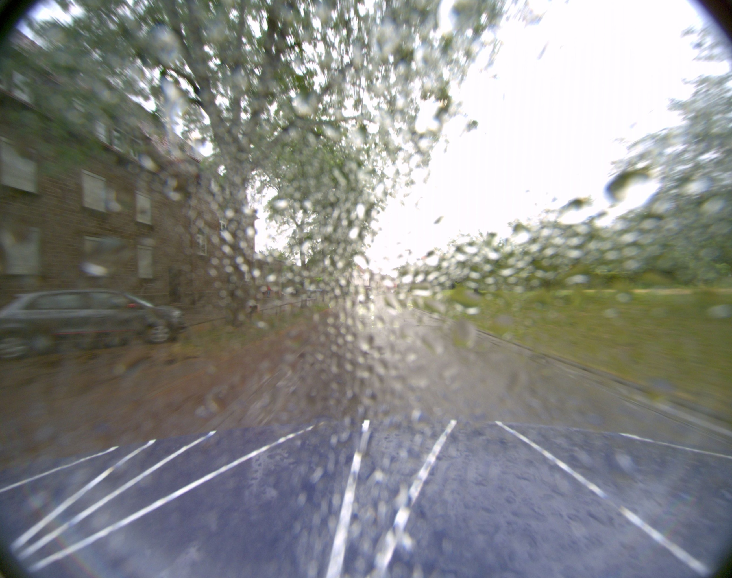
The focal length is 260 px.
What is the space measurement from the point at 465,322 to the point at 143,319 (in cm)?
1209

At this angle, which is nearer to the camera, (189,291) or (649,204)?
(649,204)

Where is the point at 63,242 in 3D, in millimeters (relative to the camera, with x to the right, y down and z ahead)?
(-13289, -2141, 11227)

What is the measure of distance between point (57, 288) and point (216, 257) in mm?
11801

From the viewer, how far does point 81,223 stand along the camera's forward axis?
1194 cm

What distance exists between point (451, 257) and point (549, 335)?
1553 centimetres

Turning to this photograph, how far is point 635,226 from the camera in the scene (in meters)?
7.02

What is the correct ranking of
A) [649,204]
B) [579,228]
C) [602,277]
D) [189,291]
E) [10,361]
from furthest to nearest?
[602,277] > [189,291] > [579,228] > [649,204] > [10,361]

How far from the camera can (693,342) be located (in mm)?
5256

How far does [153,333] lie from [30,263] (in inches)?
332

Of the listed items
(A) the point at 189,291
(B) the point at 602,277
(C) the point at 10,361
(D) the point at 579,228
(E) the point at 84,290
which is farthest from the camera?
(B) the point at 602,277

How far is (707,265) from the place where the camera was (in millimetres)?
19582

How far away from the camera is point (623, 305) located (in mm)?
9011

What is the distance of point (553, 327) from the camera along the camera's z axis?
8403mm

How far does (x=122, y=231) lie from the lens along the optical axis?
548 inches

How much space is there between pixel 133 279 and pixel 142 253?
166cm

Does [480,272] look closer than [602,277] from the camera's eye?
Yes

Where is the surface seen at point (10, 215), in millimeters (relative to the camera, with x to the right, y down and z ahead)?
(-13282, -2825, 9549)

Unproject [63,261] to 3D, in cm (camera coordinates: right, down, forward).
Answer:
(-1329, -134, 1125)

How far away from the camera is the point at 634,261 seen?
625 cm

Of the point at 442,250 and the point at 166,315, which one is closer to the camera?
the point at 166,315

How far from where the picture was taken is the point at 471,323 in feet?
39.5

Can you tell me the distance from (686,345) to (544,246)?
7.71 meters
